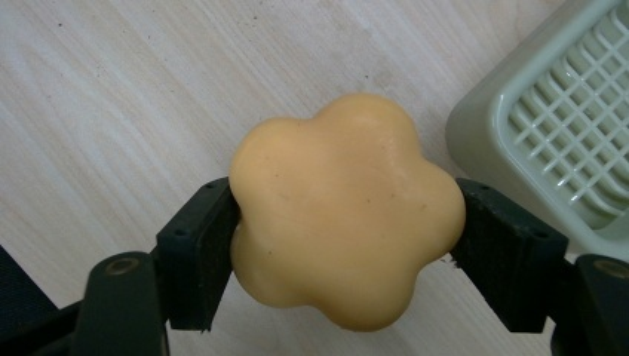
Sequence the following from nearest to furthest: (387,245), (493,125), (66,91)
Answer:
(387,245), (493,125), (66,91)

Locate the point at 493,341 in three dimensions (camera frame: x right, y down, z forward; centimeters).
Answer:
(8.5, 7.8, 15.1)

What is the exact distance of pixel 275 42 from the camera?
0.485 ft

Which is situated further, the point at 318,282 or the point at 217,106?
the point at 217,106

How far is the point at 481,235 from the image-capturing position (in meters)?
0.080

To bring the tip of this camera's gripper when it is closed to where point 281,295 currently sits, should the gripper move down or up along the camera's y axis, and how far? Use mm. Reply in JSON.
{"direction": "down", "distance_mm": 22}

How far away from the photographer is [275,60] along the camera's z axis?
0.485ft

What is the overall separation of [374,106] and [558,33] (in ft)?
0.324

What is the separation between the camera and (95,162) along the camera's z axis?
0.475 ft

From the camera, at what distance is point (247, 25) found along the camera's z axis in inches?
5.80

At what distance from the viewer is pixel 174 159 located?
5.75 inches

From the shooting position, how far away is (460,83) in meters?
0.151

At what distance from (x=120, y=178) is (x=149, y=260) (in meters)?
0.097

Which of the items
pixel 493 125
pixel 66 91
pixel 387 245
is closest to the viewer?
pixel 387 245

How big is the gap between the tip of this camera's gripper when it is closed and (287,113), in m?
0.055

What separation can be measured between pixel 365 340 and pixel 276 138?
11.6 cm

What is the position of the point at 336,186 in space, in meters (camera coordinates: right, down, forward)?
(0.005, 0.002, 0.075)

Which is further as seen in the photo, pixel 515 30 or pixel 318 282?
pixel 515 30

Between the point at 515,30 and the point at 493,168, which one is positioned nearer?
the point at 493,168

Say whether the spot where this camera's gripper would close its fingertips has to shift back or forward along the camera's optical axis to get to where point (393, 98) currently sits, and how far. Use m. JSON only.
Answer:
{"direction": "forward", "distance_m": 0.038}

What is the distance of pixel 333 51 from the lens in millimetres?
149

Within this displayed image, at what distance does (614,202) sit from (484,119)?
7.1cm

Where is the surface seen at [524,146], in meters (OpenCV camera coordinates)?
(0.089, -0.013, 0.136)

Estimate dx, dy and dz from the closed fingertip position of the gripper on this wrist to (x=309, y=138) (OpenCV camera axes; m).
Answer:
(-0.010, -0.016, -0.035)

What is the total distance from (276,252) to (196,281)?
1.8cm

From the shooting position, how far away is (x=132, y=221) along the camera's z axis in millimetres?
145
